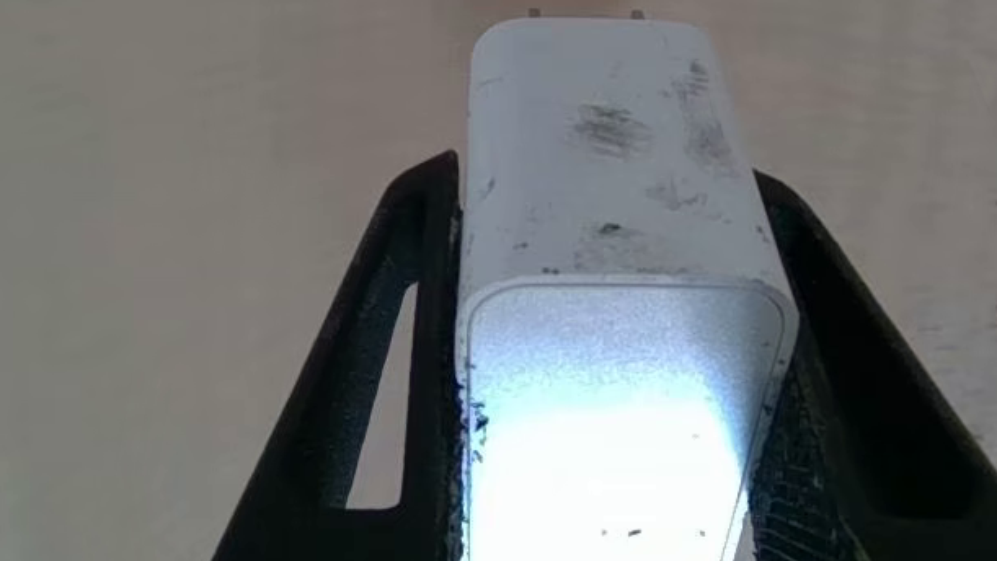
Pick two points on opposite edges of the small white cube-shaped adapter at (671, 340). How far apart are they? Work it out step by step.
Physical size ≈ 3.1 cm
Opposite edges: (457, 340), (795, 340)
Size in pixels = 795 - 457 = 338 px
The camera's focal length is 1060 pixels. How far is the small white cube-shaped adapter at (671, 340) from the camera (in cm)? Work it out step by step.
Distance = focal length × physical size / size in pixels = 1060 × 3.1 / 338 = 9.7 cm
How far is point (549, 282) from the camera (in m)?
0.094
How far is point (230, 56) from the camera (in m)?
0.203
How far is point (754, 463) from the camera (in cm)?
10.5
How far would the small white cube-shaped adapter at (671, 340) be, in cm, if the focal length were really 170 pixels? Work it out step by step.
Distance = focal length × physical size / size in pixels = 170 × 3.1 / 338 = 1.6 cm
